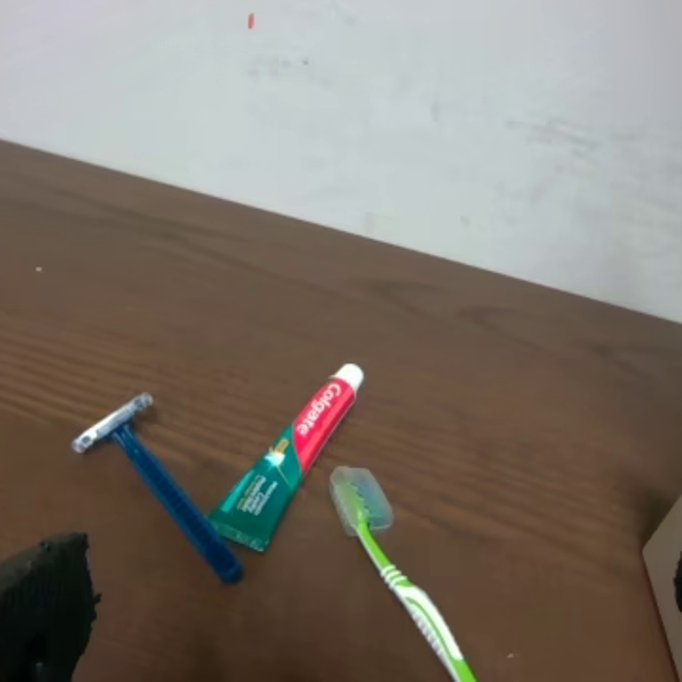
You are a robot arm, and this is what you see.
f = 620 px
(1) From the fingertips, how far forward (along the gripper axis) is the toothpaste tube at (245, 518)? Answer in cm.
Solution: 15.4
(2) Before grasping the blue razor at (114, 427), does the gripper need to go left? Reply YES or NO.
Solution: YES
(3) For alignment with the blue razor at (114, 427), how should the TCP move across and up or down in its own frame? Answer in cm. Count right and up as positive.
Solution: [-13.6, -11.0]
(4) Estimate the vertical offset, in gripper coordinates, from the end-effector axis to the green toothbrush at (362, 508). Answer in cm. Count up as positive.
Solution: -13.9
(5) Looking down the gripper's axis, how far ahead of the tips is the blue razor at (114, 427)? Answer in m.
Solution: 0.198
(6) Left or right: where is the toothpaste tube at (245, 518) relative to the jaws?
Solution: left
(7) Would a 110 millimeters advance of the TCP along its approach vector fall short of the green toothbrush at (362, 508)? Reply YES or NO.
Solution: YES
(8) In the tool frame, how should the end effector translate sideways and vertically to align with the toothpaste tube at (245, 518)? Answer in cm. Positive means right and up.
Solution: [-6.1, -13.1]
